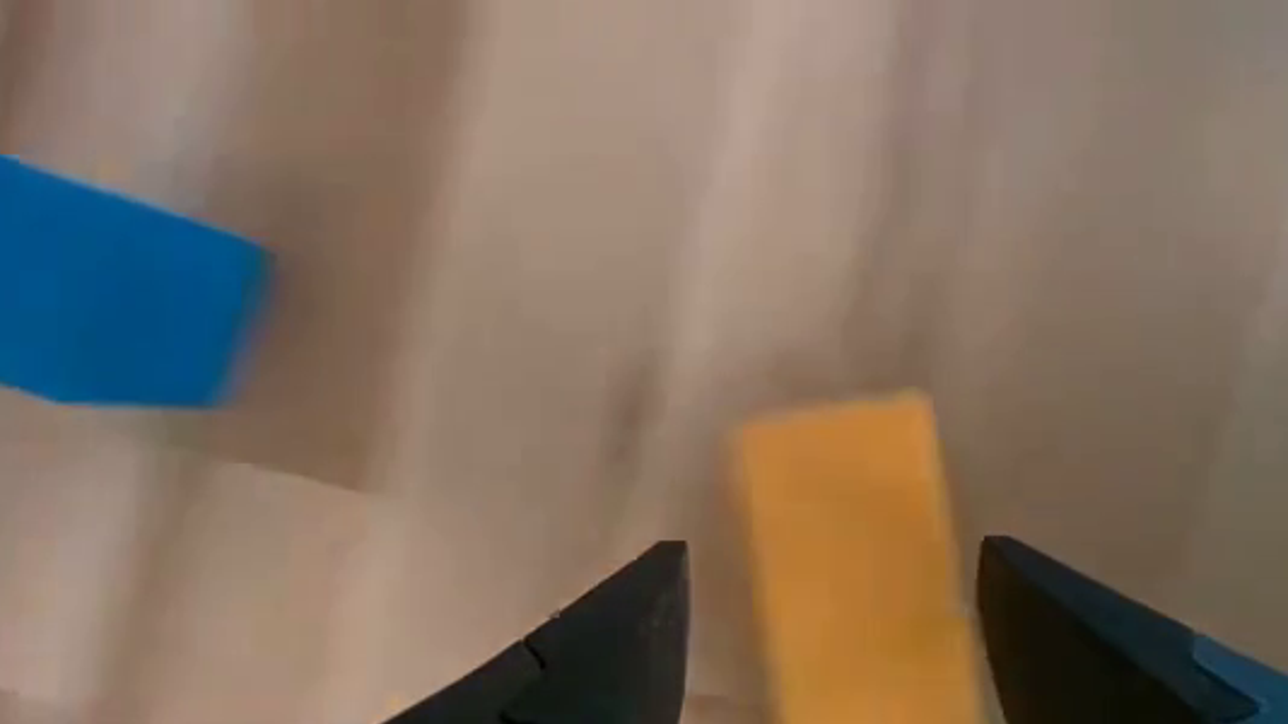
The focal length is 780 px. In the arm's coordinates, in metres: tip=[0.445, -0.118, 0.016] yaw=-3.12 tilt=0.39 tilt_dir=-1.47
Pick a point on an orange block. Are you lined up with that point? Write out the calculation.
Orange block: pixel (862, 606)
Where the gripper would land: (837, 564)
Offset right in the image ≈ 0.004 m
Offset up in the image ≈ -0.006 m
Image right, in the arm's axes = (cos(yaw), sin(yaw)) = (cos(-3.12), sin(-3.12)) = (-1.000, -0.022)
Image up, in the arm's axes = (-sin(yaw), cos(yaw)) = (0.022, -1.000)
Move = offset right × image right + offset up × image up = 0.004 × (-1.000, -0.022) + (-0.006) × (0.022, -1.000) = (-0.004, 0.006) m
Goal = tip + move = (0.445, -0.118) + (-0.004, 0.006) = (0.441, -0.112) m
Length of the move = √((-0.004)² + 0.006²) = 0.007 m
Lined up (within 0.02 m)? 0.007 < 0.02, so yes
